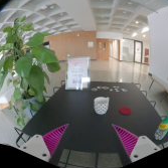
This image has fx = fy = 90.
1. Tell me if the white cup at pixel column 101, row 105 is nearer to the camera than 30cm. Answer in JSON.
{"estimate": false}
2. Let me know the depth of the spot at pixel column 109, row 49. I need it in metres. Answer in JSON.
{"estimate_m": 6.796}
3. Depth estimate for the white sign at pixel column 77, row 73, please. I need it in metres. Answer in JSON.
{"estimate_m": 0.885}
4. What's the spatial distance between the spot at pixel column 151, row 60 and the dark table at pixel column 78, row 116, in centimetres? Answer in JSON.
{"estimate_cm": 400.3}
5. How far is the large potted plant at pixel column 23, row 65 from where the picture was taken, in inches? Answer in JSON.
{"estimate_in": 18.6}
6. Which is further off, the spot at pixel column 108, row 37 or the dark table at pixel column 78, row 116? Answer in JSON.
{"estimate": "spot at pixel column 108, row 37"}
